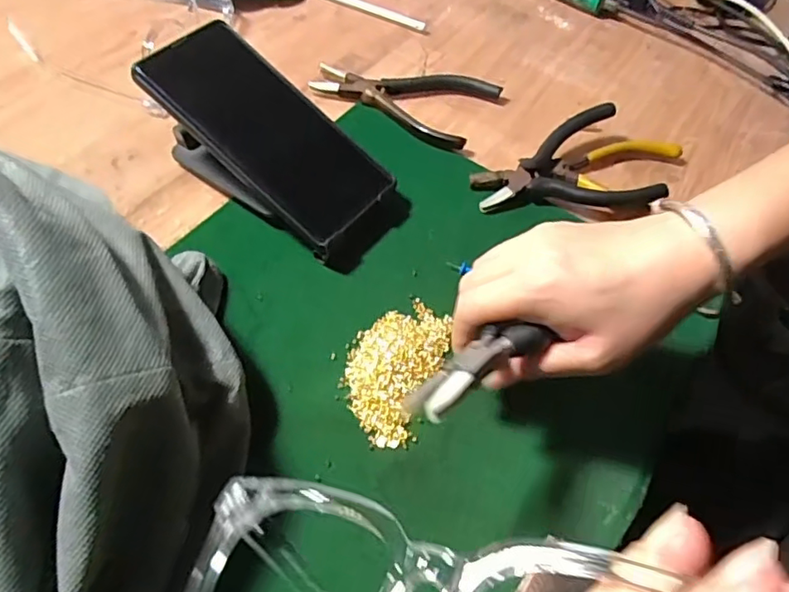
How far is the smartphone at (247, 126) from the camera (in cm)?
38.0
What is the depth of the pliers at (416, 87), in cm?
47.1
